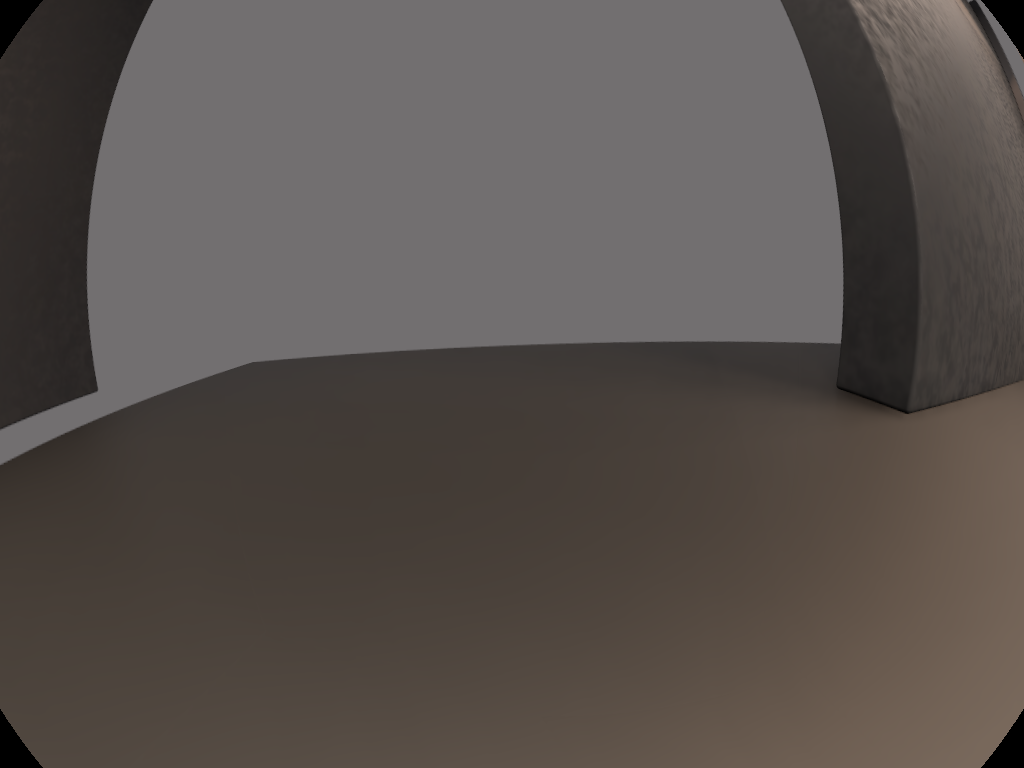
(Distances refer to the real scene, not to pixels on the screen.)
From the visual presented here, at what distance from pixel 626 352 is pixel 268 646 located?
3.427 feet

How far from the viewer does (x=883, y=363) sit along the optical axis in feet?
1.357

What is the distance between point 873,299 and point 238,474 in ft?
3.288

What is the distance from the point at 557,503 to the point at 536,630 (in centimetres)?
12.9

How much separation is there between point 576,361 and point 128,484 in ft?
3.019

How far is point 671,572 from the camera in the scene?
188 millimetres

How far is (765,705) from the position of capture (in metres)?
0.085

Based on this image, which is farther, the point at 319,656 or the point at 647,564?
the point at 647,564

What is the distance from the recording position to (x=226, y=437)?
1.376 feet

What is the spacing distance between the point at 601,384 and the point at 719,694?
583mm

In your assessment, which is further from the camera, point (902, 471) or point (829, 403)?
point (829, 403)

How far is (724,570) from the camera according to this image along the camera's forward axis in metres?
0.179

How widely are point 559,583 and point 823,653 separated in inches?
6.24

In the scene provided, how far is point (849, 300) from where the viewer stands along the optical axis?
0.486 metres

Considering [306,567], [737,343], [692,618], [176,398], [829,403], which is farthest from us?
[737,343]

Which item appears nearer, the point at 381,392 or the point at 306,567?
the point at 306,567

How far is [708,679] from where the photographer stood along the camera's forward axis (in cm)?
11.0

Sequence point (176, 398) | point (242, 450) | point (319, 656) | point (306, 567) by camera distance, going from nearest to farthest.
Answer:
point (319, 656) < point (306, 567) < point (242, 450) < point (176, 398)

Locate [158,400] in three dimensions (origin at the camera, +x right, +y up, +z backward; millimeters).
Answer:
(-938, -44, -646)

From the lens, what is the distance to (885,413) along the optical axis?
38.4cm

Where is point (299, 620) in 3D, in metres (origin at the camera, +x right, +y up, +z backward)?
(-0.118, -0.131, -0.149)

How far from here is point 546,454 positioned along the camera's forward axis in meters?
0.374

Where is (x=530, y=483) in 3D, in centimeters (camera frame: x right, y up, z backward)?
(1.6, -8.8, -31.4)
